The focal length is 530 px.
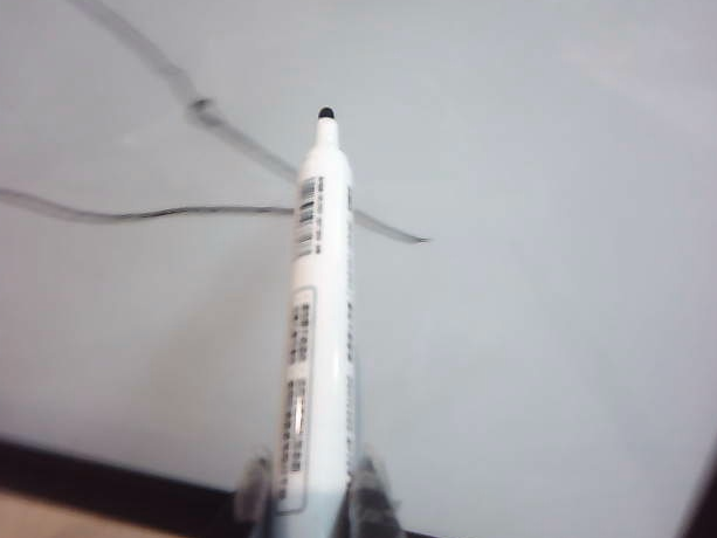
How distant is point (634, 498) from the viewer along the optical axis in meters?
0.281

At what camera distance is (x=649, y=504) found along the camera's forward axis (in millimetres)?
280

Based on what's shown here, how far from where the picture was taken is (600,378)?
0.256 metres

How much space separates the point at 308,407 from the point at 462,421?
21.4 cm

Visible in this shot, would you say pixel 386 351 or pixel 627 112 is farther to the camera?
pixel 386 351

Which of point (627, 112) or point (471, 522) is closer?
point (627, 112)

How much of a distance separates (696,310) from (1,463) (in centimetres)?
43.7

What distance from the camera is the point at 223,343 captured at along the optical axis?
30.8 cm

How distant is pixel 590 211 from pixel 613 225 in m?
0.011

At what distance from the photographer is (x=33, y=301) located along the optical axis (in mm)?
328

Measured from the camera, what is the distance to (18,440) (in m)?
0.388

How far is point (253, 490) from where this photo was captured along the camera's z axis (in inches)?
3.43

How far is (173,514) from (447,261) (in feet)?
0.847

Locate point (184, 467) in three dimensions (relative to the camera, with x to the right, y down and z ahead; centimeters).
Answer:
(-11.8, 13.4, 36.3)

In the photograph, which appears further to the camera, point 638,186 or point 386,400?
point 386,400

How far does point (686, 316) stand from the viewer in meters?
0.231

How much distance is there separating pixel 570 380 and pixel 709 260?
83 millimetres

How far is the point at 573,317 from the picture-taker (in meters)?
0.245

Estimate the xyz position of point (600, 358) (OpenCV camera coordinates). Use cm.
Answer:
(11.4, 4.2, 25.1)

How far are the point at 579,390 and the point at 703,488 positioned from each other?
8.3cm

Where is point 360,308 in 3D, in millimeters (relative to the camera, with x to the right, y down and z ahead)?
(1, 20, 274)
